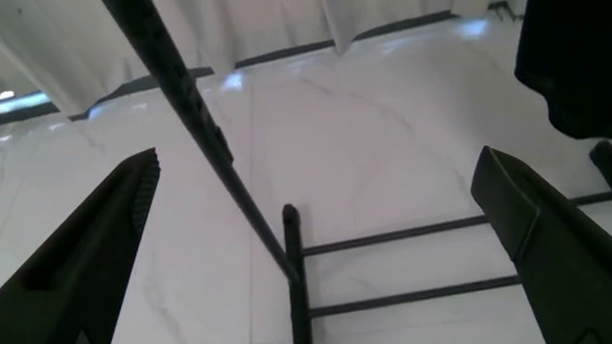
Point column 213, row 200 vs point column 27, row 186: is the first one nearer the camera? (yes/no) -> Yes.
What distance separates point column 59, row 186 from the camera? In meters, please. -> Around 1.25 m.
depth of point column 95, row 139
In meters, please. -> It's about 1.34 m away.
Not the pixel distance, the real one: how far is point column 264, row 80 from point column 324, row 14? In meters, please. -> They're about 0.27 m apart.
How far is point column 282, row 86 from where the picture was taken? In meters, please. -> About 1.31 m from the camera.
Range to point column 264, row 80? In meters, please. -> Looks like 1.34 m.
